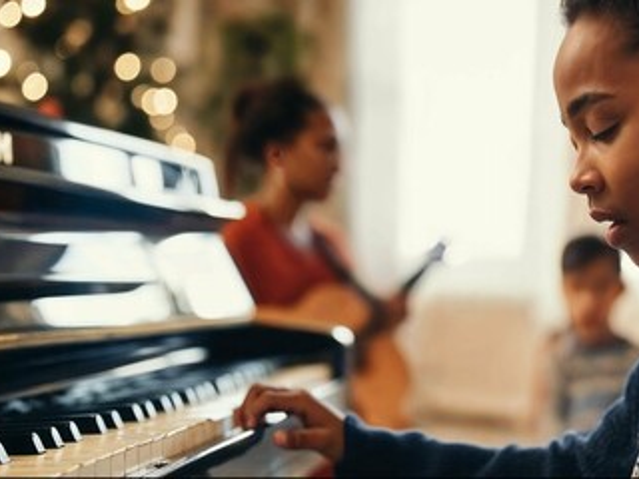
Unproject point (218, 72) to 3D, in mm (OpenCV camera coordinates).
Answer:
(-453, -753, 5488)

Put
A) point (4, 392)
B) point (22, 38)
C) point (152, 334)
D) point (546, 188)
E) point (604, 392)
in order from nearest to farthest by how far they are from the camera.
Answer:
point (4, 392) → point (152, 334) → point (604, 392) → point (22, 38) → point (546, 188)

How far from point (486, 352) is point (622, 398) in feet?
15.3

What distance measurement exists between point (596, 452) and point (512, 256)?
15.2 ft

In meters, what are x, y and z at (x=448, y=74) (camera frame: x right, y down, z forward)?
(0.66, -0.84, 6.11)

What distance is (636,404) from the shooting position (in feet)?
4.53

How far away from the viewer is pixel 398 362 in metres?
3.66

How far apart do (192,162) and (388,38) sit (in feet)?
14.3

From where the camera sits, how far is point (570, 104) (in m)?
1.13

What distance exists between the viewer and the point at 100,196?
1.58m

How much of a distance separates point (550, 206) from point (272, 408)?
15.2 feet

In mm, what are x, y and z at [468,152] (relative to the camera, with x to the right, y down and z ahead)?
(755, -442, 6066)

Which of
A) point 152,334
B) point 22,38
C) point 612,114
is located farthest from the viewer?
point 22,38

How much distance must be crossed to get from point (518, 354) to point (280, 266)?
9.29ft

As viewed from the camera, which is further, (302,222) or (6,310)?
(302,222)

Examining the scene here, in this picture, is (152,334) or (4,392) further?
(152,334)

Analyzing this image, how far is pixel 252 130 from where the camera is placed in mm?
3511

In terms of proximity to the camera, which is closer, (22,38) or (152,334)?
(152,334)

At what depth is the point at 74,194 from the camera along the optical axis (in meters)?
1.52

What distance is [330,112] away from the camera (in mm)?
3536

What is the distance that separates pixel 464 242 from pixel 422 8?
1.23 meters

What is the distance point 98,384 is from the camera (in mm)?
1538

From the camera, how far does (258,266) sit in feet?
11.0
